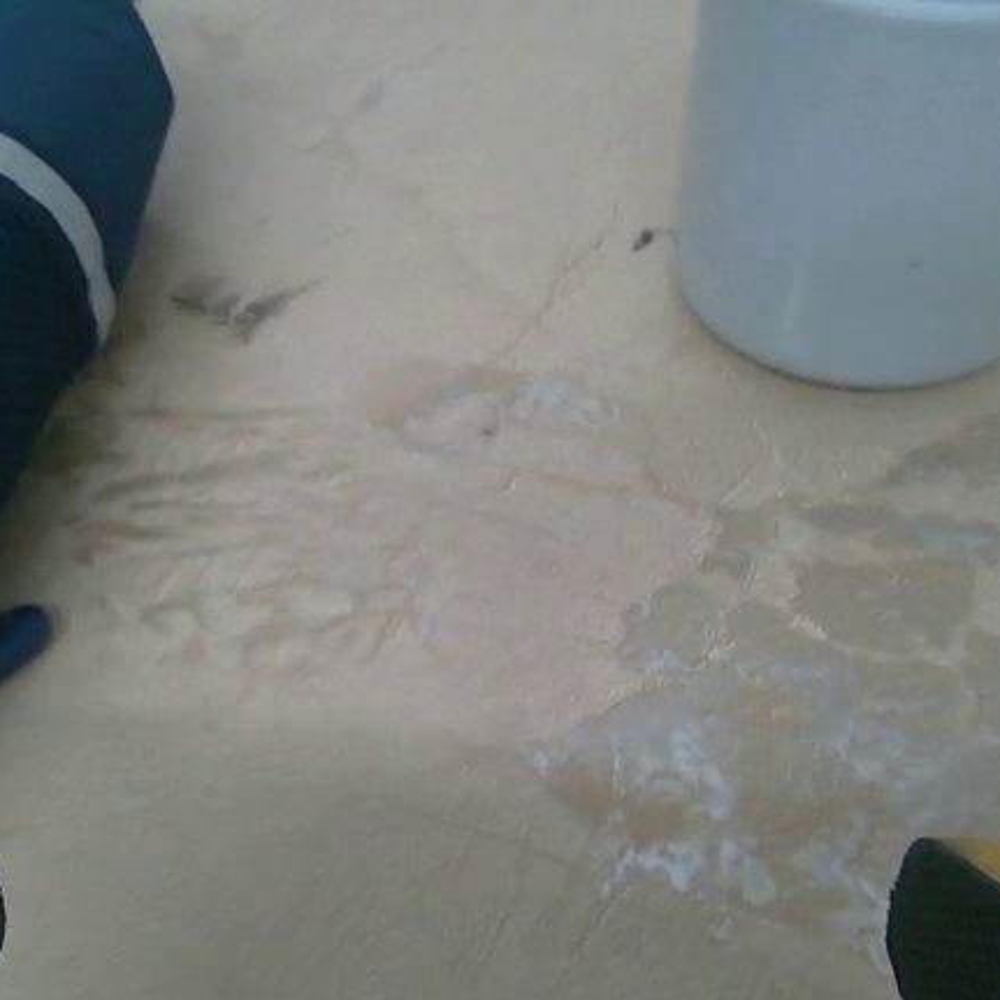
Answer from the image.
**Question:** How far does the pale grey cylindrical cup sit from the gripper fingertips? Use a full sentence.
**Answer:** The pale grey cylindrical cup is located 12.5 cm from the end effector's fingertips.

